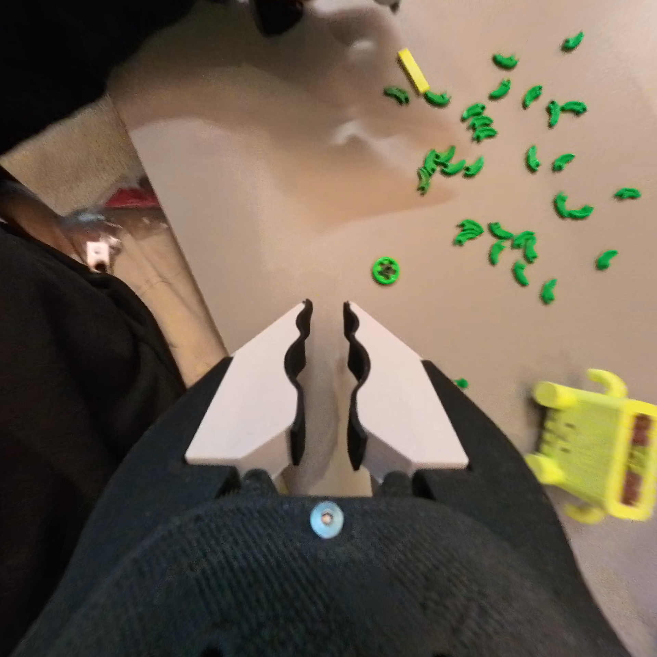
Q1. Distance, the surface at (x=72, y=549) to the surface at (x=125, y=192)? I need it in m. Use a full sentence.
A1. Measured point to point, the surface at (x=72, y=549) and the surface at (x=125, y=192) are 0.251 meters apart.

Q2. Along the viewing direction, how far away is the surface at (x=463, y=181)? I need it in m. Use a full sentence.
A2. The z-distance from the camera to the surface at (x=463, y=181) is 0.200 meters.

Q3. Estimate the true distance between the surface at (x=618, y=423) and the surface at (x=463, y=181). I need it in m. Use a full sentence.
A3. The surface at (x=618, y=423) and the surface at (x=463, y=181) are 0.178 meters apart.

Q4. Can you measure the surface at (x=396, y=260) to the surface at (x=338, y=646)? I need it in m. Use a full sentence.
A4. The distance of the surface at (x=396, y=260) from the surface at (x=338, y=646) is about 0.188 meters.

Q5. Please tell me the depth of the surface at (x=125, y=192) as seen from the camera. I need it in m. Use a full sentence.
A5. The camera is separated from the surface at (x=125, y=192) by 0.237 meters.

